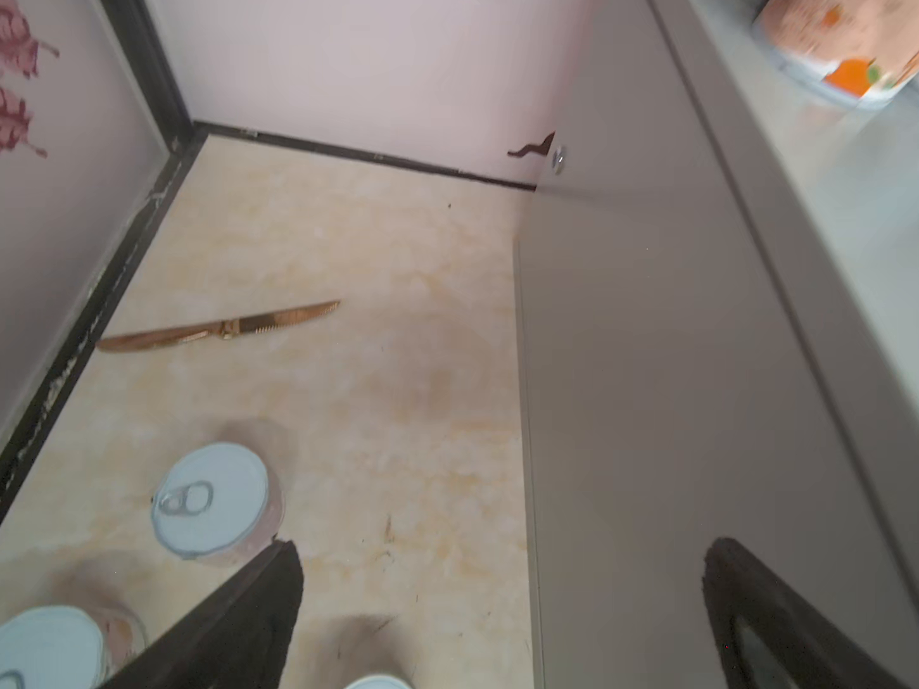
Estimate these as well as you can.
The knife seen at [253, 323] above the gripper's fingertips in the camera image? Yes.
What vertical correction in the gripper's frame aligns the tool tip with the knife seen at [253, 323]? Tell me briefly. The gripper should go 110 mm down.
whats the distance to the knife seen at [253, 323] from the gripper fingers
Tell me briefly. 437 mm, roughly.
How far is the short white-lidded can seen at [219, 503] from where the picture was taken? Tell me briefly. Approximately 308 mm.
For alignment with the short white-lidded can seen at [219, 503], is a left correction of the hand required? yes
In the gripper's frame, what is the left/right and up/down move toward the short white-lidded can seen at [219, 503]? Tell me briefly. Go 199 mm to the left and 159 mm down.
